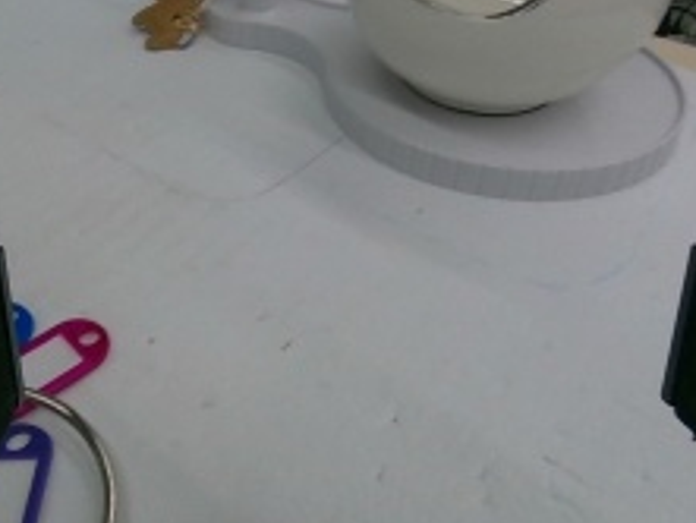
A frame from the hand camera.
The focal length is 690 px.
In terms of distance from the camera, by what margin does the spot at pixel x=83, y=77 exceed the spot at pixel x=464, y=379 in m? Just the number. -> 0.120
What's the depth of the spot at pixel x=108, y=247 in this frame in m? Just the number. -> 0.250
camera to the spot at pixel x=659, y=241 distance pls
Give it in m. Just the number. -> 0.276
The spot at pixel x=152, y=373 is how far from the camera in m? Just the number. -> 0.211
